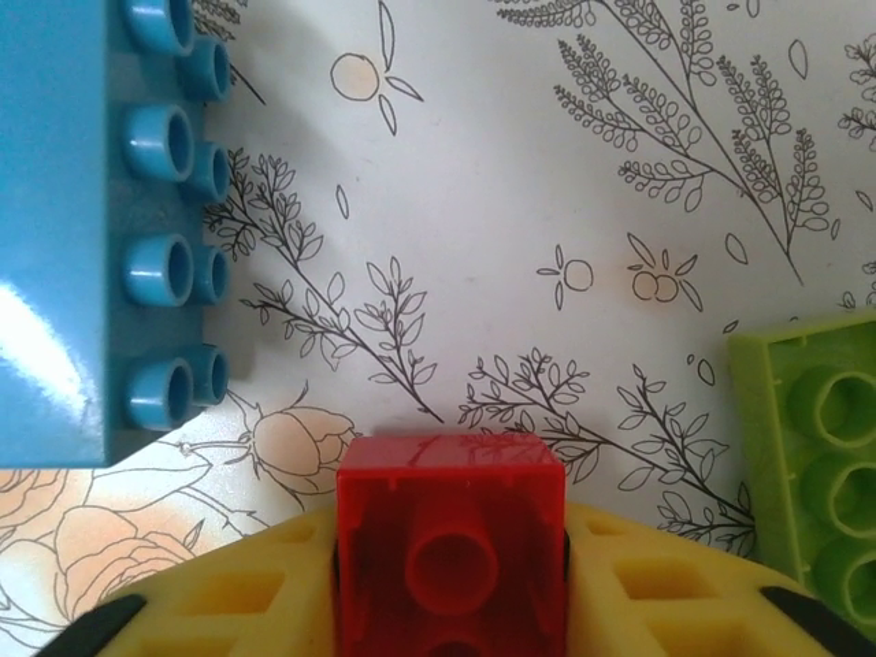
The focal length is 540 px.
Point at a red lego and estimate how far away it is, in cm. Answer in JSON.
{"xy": [452, 519], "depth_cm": 7.1}
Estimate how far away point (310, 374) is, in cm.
9.4
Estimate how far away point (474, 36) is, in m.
0.093
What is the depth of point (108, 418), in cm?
6.2
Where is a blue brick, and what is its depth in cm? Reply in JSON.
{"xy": [111, 171], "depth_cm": 6.1}
